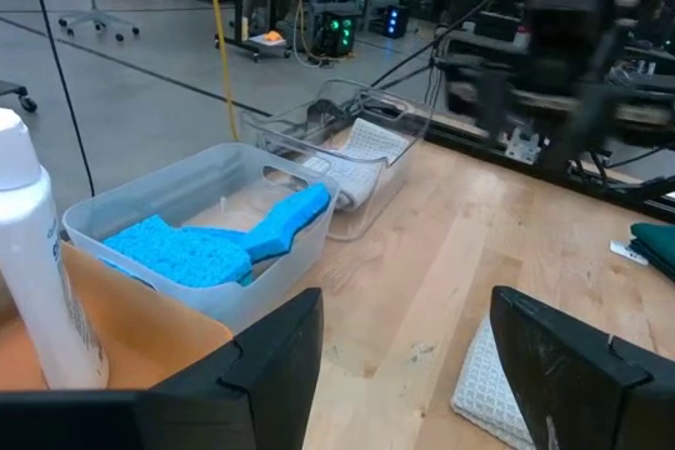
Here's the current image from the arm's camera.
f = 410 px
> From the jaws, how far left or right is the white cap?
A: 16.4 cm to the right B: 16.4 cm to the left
B: 16.4 cm to the left
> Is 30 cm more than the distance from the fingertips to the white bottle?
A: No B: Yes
B: Yes
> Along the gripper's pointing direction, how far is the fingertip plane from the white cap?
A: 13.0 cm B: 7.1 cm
B: 7.1 cm
